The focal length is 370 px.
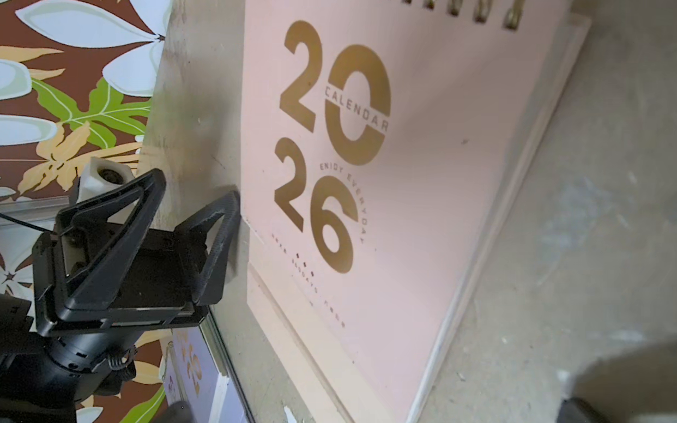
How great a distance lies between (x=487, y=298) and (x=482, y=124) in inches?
2.06

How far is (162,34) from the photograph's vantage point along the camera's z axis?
421mm

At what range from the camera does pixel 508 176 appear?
0.091 metres

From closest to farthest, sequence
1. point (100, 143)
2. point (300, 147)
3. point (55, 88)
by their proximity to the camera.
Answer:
point (300, 147) → point (55, 88) → point (100, 143)

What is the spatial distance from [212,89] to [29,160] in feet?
1.565

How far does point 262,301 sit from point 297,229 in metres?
0.097

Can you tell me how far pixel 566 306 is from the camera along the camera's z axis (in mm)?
90

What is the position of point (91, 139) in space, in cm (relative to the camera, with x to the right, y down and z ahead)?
(-36.0, -9.9, 58.1)

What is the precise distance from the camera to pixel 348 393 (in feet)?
0.607

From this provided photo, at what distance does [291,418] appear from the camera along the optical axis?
0.255 m

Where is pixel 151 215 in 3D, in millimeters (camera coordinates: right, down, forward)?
(-109, 2, 229)

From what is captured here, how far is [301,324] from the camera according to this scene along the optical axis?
0.213 m

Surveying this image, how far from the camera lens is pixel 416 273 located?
0.116 metres

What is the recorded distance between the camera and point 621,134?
7.5 centimetres

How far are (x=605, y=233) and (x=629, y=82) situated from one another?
31 millimetres

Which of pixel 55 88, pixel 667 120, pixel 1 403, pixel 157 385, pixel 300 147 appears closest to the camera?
pixel 667 120

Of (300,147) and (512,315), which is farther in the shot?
(300,147)

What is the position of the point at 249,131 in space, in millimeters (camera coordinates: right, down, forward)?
(-47, -40, 204)

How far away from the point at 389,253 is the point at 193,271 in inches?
8.14

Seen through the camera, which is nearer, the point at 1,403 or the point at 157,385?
the point at 1,403

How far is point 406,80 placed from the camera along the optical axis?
10.8cm

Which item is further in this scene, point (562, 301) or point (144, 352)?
point (144, 352)

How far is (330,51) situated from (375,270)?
7.6cm
